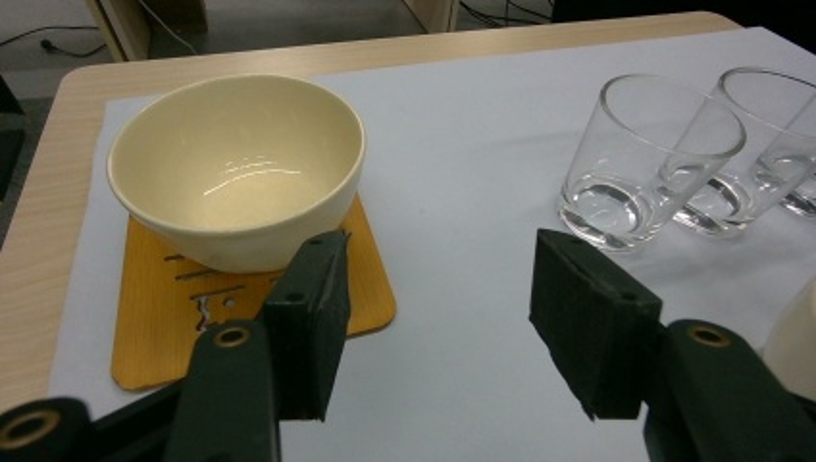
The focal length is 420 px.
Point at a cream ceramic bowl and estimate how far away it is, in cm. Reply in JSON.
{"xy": [235, 156], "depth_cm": 25.8}
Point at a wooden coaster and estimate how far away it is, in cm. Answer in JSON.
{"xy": [179, 297], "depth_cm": 22.2}
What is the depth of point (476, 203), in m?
0.28
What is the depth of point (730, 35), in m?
0.49
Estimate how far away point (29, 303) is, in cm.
23.8
